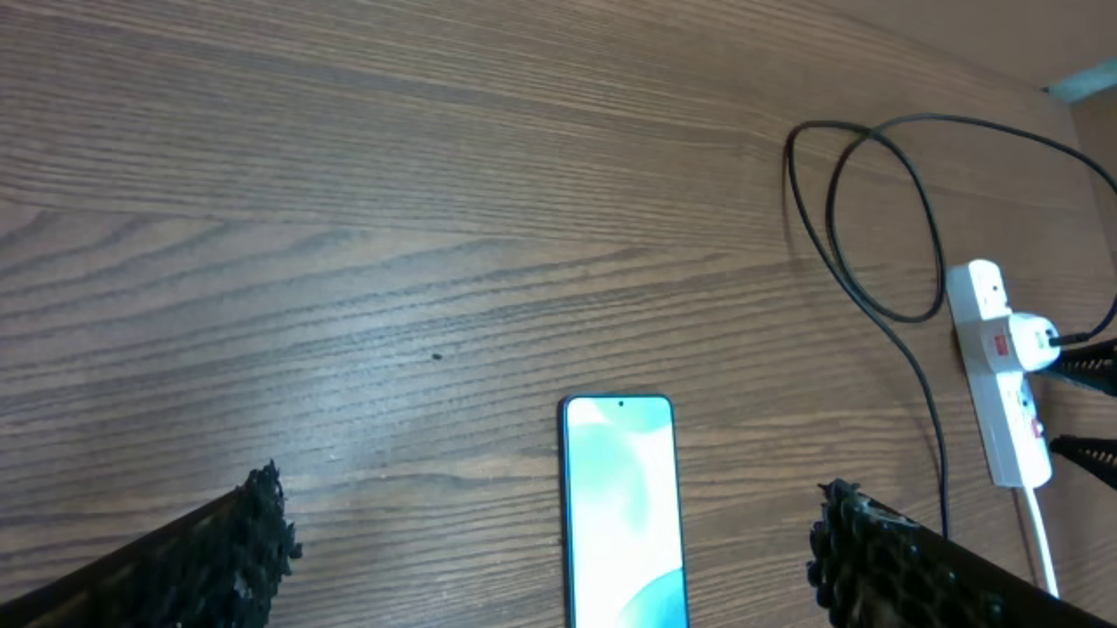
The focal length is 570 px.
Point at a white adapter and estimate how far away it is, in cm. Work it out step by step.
Pixel: (1002, 337)
Edges: (990, 262), (1042, 484)
Span in the image = sqrt((1042 - 990)^2 + (484 - 262)^2) = 228 px
Actual span ≈ 20.4 cm
Distance = focal length * actual span / span in the image = 570 * 20.4 / 228 = 51.0 cm
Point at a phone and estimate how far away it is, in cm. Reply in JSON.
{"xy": [622, 505], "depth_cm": 31.8}
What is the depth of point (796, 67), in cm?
49.2
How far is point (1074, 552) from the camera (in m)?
0.55
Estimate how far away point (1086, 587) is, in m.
0.54
